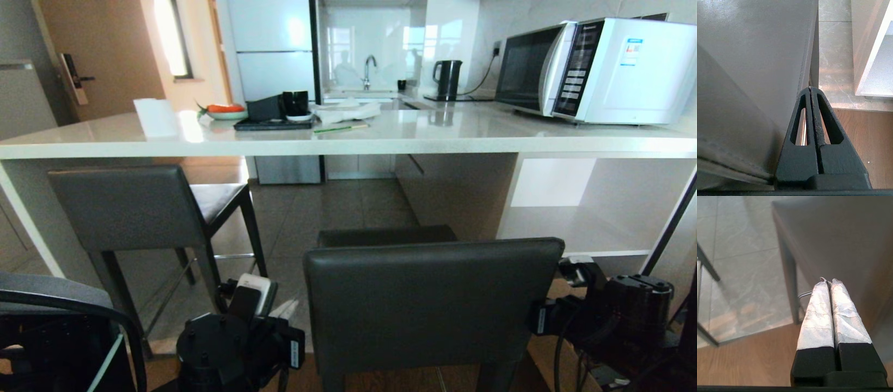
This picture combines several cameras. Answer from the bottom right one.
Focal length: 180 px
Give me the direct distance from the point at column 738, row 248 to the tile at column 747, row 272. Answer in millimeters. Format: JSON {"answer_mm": 268}
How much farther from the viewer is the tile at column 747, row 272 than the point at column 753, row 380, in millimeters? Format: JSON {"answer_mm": 401}
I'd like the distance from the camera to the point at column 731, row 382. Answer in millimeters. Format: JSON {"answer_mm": 748}
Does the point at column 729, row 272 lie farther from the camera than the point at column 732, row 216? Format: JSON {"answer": false}
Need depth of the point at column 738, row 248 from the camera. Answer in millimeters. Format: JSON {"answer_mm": 1298}
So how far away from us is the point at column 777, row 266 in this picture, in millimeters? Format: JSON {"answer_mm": 1159}
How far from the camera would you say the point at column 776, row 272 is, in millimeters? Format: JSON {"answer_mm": 1120}
